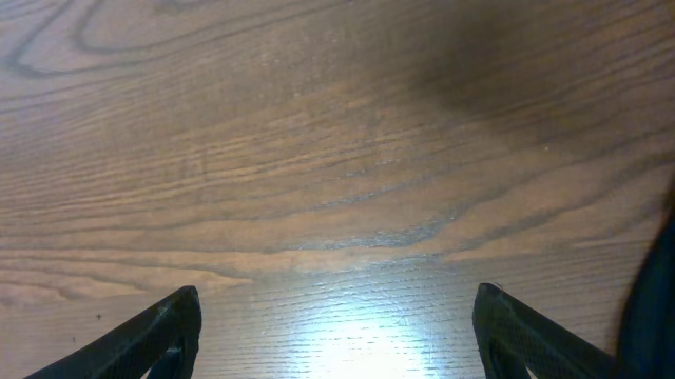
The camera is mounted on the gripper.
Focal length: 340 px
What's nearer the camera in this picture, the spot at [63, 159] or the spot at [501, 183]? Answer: the spot at [501, 183]
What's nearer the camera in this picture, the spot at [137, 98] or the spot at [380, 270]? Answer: the spot at [380, 270]
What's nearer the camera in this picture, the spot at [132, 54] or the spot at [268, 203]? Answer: the spot at [268, 203]
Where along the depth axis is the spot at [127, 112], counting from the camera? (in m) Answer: 0.305 meters
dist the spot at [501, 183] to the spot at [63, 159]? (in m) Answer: 0.384 meters
